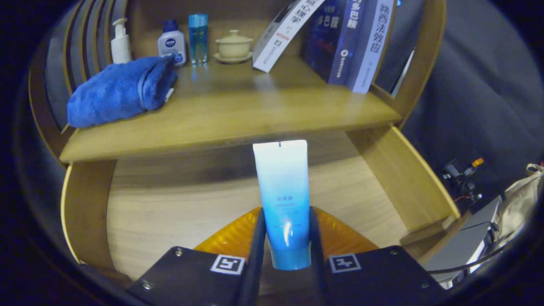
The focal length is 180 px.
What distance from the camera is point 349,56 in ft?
0.80

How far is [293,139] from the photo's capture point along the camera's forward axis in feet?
0.65

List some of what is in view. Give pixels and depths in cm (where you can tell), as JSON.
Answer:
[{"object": "white pump bottle", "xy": [121, 43]}, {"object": "clear blue glass", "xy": [197, 38]}, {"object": "blue cap", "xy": [170, 25], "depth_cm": 24.0}, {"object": "saucer", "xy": [233, 60], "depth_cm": 32.0}, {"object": "folded blue towel", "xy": [120, 92]}, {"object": "blue-and-white plastic squeeze tube", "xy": [282, 201], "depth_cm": 12.3}]

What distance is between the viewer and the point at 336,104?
0.777ft

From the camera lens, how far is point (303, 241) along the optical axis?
0.12 meters

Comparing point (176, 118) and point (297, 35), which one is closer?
point (176, 118)

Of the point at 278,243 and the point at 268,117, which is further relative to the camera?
the point at 268,117

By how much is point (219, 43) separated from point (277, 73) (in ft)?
0.48

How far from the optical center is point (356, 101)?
0.25m

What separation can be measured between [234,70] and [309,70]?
15.1 cm

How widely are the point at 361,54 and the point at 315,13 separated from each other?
0.589ft

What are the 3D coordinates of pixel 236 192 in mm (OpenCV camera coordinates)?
(-53, 68, 261)

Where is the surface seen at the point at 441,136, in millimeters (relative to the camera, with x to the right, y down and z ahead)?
(944, -90, 683)

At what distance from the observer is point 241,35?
35.9 centimetres

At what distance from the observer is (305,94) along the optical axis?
0.25 m

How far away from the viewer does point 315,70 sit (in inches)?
12.69

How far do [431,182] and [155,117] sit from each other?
14.77 inches

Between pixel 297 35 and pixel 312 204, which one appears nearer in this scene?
pixel 312 204
